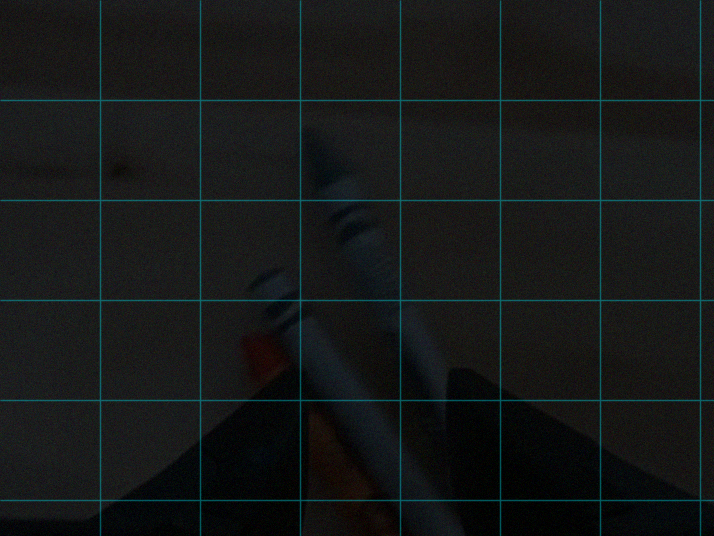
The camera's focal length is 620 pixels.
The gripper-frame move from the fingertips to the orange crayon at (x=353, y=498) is 0.005m to the left, 0.021m down and 0.000m forward.
